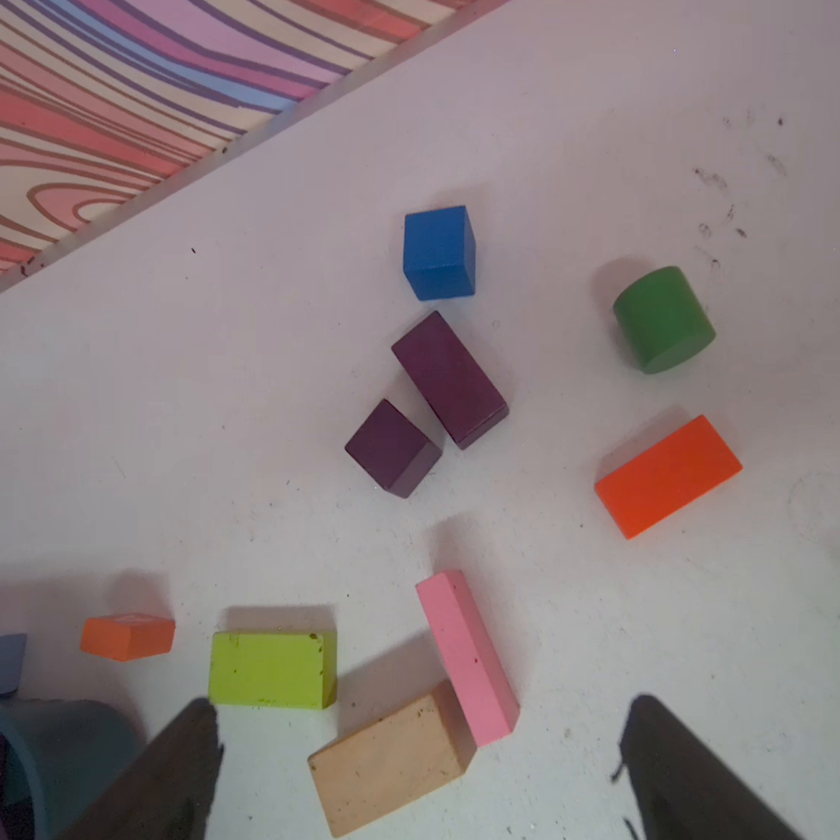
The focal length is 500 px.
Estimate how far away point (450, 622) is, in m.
0.201
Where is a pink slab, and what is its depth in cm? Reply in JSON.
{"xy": [468, 654], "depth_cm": 19.7}
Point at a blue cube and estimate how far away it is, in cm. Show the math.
Location: (436, 250)
Endpoints: (404, 256), (475, 251)
Apparent size = √((475 - 404)² + (256 - 251)²) = 71 px
Actual size ≈ 3.5 cm
Depth = focal length · actual size / apparent size = 500 · 3.5 / 71 = 24.6 cm
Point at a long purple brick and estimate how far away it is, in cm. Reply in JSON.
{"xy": [448, 379], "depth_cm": 23.7}
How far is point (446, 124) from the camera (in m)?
0.290
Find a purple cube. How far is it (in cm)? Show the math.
Location: (394, 448)
Endpoints: (369, 476), (415, 425)
Apparent size = √((415 - 369)² + (476 - 425)²) = 69 px
Actual size ≈ 3.0 cm
Depth = focal length · actual size / apparent size = 500 · 3.0 / 69 = 21.7 cm
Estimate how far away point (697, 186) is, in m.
0.239
